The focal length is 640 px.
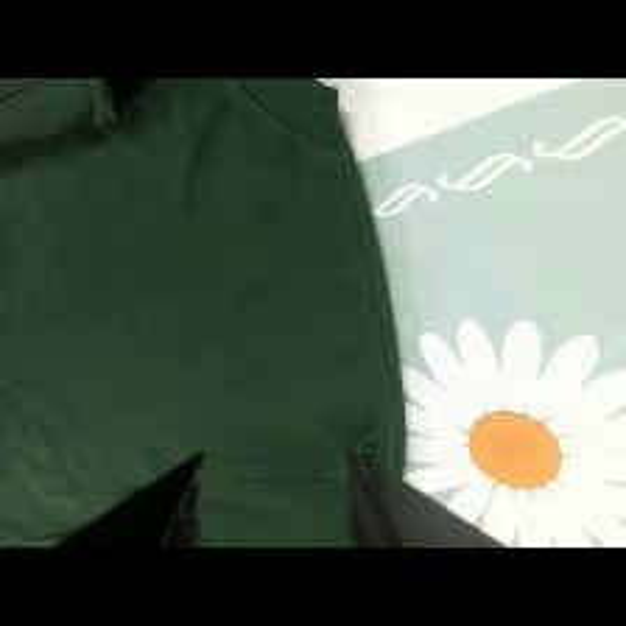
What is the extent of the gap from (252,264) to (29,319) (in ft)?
0.585

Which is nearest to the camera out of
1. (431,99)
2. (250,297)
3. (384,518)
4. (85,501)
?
(384,518)

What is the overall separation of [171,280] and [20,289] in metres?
0.123

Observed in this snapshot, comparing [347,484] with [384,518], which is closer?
[384,518]

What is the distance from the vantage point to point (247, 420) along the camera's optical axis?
34.8 cm

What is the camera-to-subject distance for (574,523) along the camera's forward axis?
27.0 centimetres

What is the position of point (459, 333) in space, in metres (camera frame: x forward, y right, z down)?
(0.259, 0.076, -0.006)

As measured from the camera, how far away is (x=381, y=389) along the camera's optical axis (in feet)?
0.956

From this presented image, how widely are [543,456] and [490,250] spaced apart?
9.0 centimetres

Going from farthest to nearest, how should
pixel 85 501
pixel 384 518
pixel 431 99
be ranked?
pixel 85 501 > pixel 431 99 > pixel 384 518

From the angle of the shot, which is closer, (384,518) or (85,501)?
(384,518)

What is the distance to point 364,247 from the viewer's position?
0.265 metres

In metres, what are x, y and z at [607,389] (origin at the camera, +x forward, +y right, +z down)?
(0.237, 0.124, 0.015)

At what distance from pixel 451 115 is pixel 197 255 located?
0.138 metres

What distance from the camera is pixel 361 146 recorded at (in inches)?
9.71

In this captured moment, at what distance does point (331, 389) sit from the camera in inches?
12.14

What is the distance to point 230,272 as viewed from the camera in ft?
1.004

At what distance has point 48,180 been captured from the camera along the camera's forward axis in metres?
0.338

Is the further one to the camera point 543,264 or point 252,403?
point 252,403

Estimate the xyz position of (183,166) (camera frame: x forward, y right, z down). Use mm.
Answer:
(291, -40, -83)

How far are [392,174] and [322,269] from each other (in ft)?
0.174

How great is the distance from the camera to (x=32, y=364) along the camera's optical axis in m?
0.421

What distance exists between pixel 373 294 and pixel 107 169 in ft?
0.477
